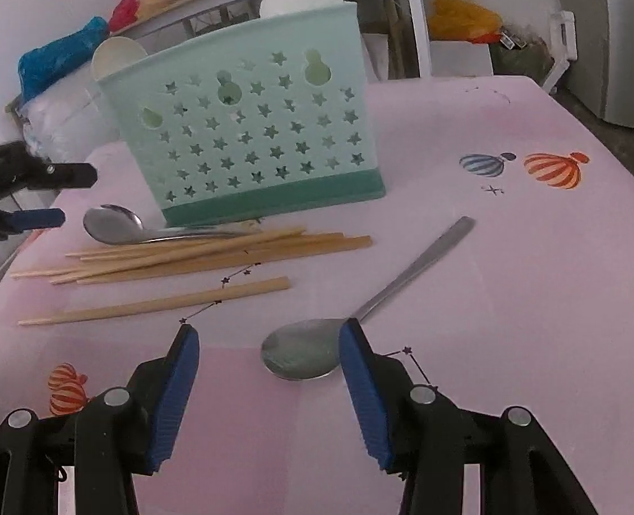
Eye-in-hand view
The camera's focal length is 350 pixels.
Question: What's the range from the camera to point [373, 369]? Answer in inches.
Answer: 3.6 inches

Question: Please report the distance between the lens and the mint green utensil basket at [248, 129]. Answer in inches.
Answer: 8.7 inches

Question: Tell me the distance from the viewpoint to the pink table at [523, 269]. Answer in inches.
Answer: 7.3 inches

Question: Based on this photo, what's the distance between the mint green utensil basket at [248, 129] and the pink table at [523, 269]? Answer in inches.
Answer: 7.9 inches

